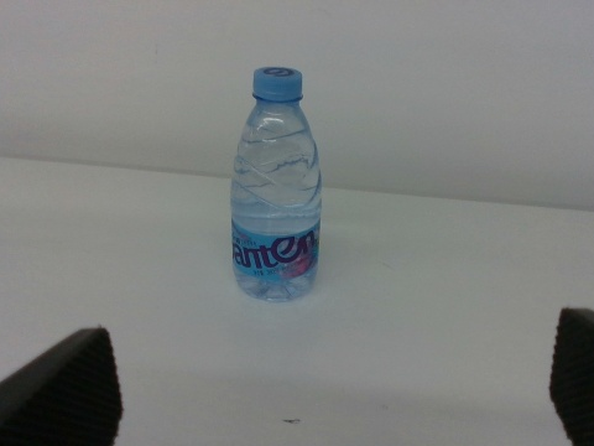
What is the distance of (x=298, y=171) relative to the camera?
1.180 ft

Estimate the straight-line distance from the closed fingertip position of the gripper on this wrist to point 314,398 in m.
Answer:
0.23

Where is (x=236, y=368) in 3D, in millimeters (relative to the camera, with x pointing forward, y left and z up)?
(352, 38, -91)

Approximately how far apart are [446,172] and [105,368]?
55.3 centimetres

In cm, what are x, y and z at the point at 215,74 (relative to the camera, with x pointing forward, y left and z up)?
(59.0, 8.5, 15.5)

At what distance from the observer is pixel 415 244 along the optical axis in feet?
1.63

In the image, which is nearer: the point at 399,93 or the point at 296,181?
the point at 296,181

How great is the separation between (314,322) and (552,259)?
23.6 cm

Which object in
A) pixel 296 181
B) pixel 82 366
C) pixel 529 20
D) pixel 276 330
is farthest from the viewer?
pixel 529 20

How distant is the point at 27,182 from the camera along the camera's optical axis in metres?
0.56

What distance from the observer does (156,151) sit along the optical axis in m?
0.64

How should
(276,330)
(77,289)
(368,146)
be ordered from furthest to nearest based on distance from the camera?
(368,146) → (77,289) → (276,330)

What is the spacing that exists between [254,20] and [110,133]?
208mm

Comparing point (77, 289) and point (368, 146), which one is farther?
point (368, 146)

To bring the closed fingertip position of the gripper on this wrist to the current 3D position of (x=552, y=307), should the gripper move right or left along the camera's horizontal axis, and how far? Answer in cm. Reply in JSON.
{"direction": "right", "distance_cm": 18.7}

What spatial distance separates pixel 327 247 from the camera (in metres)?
0.49

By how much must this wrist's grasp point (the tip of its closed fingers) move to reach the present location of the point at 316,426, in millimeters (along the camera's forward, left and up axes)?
(196, -1, -82)

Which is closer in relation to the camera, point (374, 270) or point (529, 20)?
point (374, 270)

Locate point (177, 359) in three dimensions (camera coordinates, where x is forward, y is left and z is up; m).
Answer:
(0.355, 0.076, -0.087)

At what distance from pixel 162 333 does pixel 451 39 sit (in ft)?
1.29

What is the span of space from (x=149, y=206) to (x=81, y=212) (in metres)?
0.06

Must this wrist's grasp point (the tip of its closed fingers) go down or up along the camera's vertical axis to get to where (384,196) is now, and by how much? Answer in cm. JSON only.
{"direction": "up", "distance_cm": 6.1}

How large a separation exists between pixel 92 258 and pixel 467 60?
401mm

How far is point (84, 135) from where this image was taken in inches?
25.13

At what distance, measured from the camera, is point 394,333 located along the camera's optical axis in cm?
39.0

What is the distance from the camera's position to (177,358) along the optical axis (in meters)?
0.35

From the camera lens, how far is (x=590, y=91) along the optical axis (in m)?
0.56
